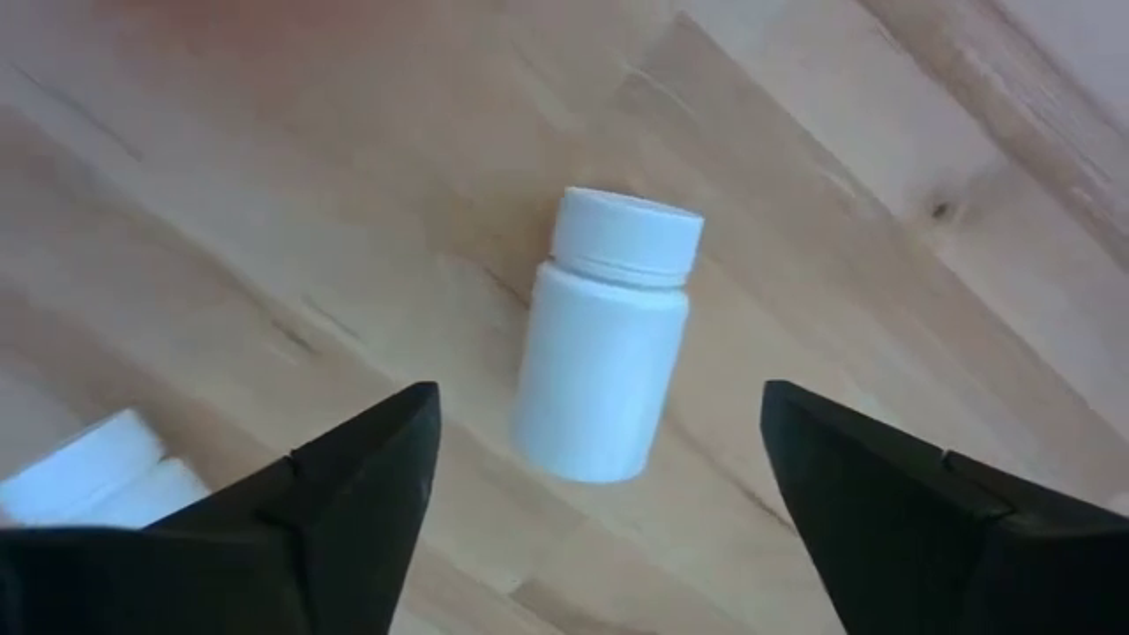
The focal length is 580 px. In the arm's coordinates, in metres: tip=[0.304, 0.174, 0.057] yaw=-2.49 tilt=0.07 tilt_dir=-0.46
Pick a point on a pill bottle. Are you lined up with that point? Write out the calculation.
Pill bottle: at (602, 336)
Spot straight below the gripper: (608, 355)
Error right in the picture ≈ -0.001 m
Error up in the picture ≈ 0.005 m
Picture right, in the arm's axes = (cos(yaw), sin(yaw)) = (cos(-2.49), sin(-2.49)) = (-0.795, -0.606)
Picture up, in the arm's axes = (-sin(yaw), cos(yaw)) = (0.606, -0.795)
Move = error right · picture right + error up · picture up = -0.001 · (-0.795, -0.606) + 0.005 · (0.606, -0.795) = (0.004, -0.003) m
Target = tip + move = (0.304, 0.174) + (0.004, -0.003) = (0.308, 0.171) m
Distance to move = √(0.004² + (-0.003)²) = 0.005 m
Lined up (within 0.02 m)? 0.005 < 0.02, so yes
